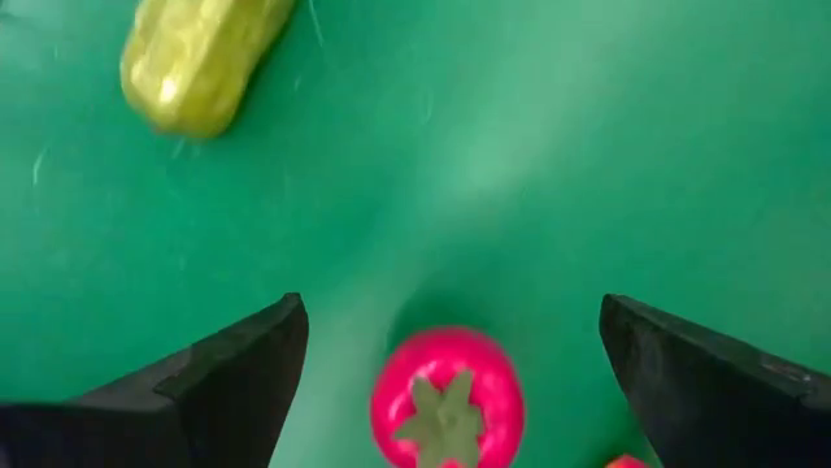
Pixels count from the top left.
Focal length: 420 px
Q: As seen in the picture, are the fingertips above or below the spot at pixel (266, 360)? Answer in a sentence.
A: The fingertips appear above the spot at pixel (266, 360) in the picture.
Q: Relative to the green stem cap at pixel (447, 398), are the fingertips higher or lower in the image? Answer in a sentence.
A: In the image, the fingertips appear higher than the green stem cap at pixel (447, 398).
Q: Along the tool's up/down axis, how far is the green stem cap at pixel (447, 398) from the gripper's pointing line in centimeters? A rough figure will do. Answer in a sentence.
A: Offset is 6 cm down.
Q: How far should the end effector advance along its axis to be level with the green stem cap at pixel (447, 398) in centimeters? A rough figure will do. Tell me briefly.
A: 3 cm along the approach axis.
